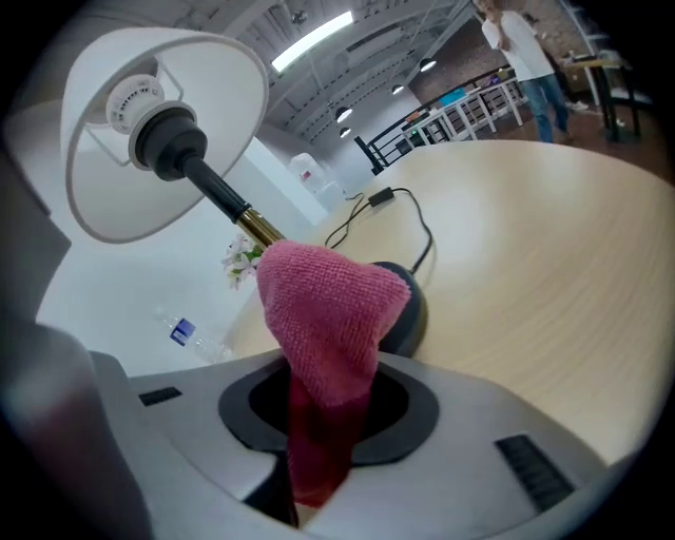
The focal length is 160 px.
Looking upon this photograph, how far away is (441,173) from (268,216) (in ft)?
3.806

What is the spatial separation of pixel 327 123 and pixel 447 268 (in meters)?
6.038

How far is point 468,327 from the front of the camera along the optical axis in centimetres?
8.7

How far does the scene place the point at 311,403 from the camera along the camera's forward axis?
66 mm

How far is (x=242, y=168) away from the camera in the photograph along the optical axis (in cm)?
95.8

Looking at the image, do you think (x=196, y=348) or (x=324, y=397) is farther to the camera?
(x=196, y=348)

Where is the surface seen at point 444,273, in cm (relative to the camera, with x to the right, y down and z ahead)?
(10.4, 0.6, 13.0)

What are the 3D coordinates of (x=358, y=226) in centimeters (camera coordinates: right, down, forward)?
(6.0, -9.8, 37.0)

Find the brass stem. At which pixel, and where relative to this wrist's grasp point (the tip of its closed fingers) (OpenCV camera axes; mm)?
(253, 224), offset (-47, -82, -7)

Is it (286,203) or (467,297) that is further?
(286,203)

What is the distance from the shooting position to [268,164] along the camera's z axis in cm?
113.0

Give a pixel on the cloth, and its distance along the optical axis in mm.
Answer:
[327, 315], 62 mm

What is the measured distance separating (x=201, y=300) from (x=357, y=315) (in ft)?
2.486

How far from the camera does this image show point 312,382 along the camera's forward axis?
0.063 meters

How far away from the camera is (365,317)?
0.199ft

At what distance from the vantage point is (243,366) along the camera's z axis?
0.065 metres

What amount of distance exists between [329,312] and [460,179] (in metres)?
0.300

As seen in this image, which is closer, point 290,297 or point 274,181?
point 290,297

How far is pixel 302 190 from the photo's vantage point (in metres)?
1.397
